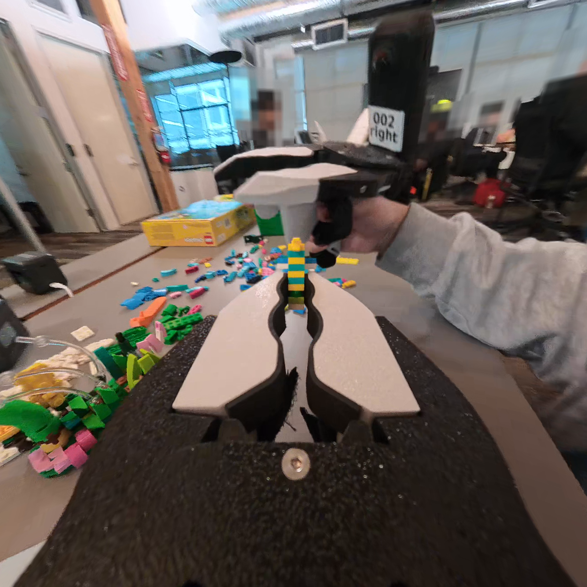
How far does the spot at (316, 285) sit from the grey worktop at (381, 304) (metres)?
0.223 metres.
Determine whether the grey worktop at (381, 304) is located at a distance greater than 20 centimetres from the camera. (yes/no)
Yes.
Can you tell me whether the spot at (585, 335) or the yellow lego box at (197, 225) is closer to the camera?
The spot at (585, 335).
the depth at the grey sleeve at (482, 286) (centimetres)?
22.3 centimetres.
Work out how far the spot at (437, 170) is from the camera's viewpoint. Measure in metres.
2.823 metres.
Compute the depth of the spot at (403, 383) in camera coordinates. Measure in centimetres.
7.0 centimetres.
